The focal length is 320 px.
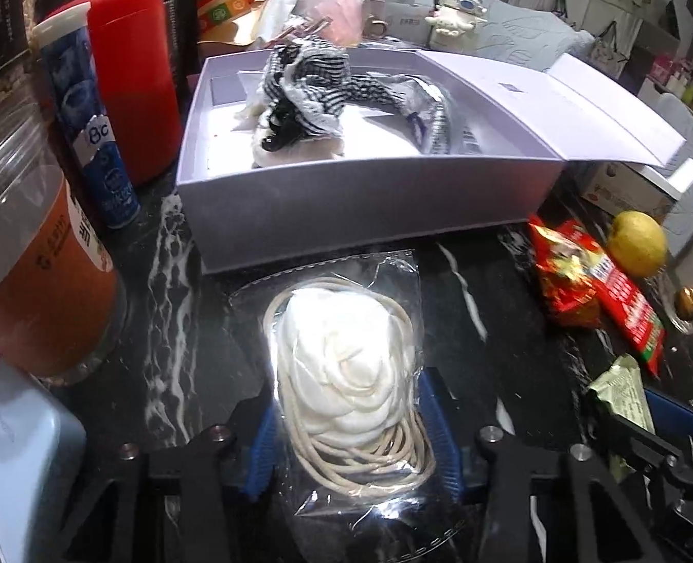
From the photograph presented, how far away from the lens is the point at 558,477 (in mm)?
54

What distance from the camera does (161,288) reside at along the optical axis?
14.6cm

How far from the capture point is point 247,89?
22.8 cm

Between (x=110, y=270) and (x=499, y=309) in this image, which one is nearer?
(x=110, y=270)

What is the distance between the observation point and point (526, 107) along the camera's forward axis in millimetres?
201

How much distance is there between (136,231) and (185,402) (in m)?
0.117

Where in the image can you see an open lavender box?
(354,200)

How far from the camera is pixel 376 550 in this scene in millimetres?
89

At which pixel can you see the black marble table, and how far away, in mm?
(482,313), 157 mm

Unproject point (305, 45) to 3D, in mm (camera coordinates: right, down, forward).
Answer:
(-28, -157, 166)

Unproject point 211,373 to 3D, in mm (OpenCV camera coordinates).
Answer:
(-59, 40, 125)

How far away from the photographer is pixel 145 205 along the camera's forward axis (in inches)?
7.13

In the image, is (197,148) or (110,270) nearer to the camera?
(110,270)

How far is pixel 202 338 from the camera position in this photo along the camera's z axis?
5.27 inches

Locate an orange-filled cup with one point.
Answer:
(19, 272)

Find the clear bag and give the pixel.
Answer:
[354, 396]

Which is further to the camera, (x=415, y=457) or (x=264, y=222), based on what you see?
(x=264, y=222)

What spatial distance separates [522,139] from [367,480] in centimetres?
23.1

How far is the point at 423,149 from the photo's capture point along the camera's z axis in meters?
0.218

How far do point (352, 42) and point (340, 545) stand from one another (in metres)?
0.450

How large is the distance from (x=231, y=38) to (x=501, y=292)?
34.1cm
